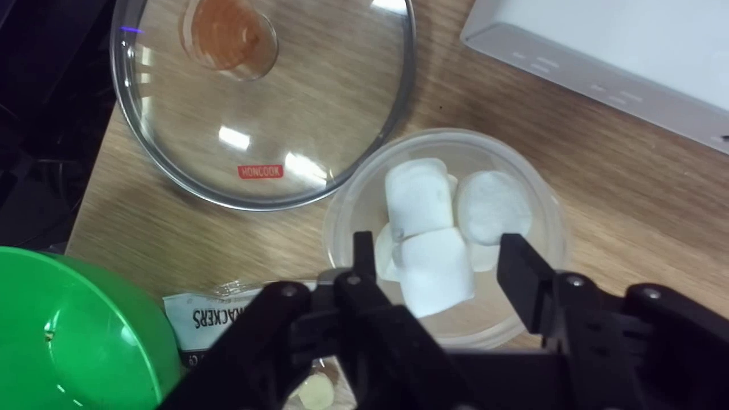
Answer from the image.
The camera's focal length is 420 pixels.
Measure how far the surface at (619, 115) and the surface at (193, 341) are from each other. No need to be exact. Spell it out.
two hundred sixty-four millimetres

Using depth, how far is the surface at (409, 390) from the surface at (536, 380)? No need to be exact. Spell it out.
thirty millimetres

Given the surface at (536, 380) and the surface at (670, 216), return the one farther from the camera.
the surface at (670, 216)

